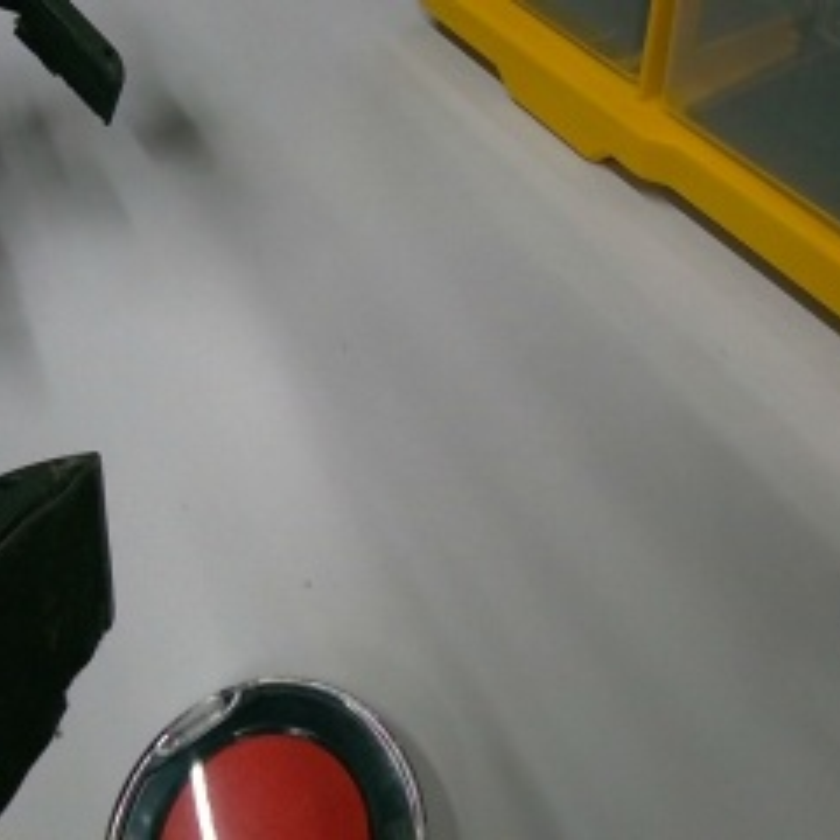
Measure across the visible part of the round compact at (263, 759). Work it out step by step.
Real size ≈ 5.3 cm
Endpoints: (141, 759), (404, 759)
Size in pixels = 404 − 141 = 263 px
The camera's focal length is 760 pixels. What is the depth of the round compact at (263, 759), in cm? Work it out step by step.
Depth = focal length × real size / size in pixels = 760 × 5.3 / 263 = 15.3 cm
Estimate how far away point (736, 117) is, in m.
0.211
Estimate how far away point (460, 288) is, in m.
0.231
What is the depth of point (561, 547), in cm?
17.8
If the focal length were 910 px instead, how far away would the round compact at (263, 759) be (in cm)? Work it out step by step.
Depth = focal length × real size / size in pixels = 910 × 5.3 / 263 = 18.3 cm
